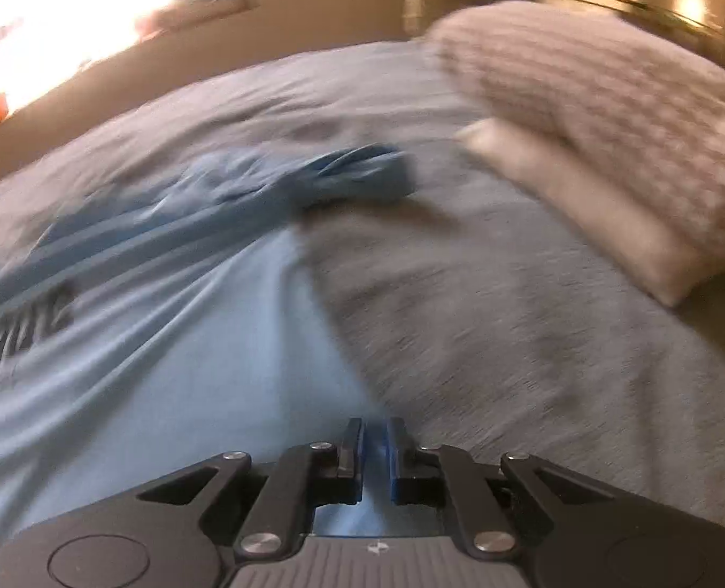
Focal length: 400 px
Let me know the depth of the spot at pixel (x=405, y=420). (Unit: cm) Close to 15.7 centimeters.
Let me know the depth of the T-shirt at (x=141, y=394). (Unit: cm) Close to 17.7 centimeters.
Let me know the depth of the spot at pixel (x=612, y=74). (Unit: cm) Close to 16.2 centimeters.
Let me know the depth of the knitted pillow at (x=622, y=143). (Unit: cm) Close to 16.9 centimeters.
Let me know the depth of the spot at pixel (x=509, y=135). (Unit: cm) Close to 28.3 centimeters.
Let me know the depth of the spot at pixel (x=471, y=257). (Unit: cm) Close to 22.4 centimeters.
